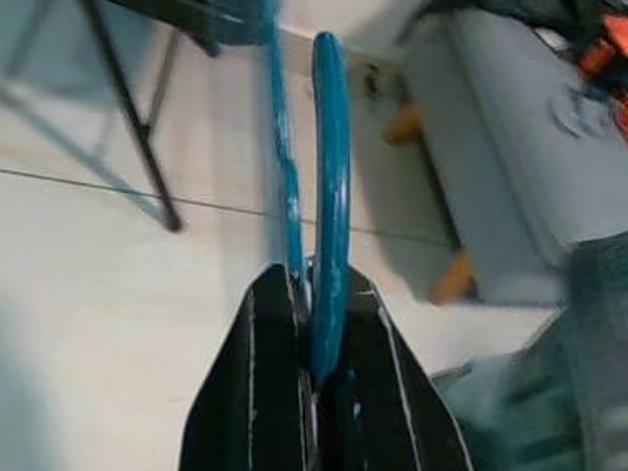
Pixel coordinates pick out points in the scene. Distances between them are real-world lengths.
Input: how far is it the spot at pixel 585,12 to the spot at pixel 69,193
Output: 794 mm
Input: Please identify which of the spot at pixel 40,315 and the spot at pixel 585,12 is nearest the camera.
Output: The spot at pixel 40,315
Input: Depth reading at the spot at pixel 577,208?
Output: 890 mm
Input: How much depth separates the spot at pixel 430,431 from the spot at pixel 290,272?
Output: 21 mm
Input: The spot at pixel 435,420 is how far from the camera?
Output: 76 mm
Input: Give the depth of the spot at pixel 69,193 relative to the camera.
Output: 901 mm
